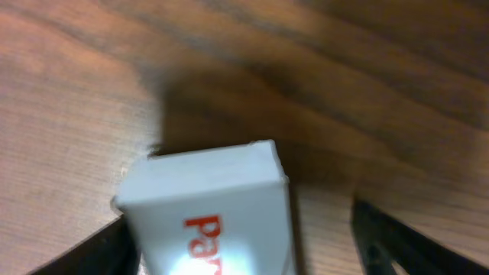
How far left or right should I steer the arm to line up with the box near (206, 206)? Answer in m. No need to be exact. left by 0.01 m
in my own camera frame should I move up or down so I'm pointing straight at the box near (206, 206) up
